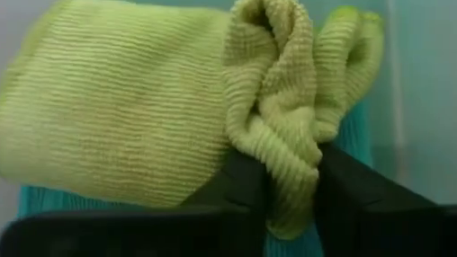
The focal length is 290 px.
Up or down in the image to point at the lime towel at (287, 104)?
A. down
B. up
B
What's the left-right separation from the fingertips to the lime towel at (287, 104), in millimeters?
3 millimeters left.
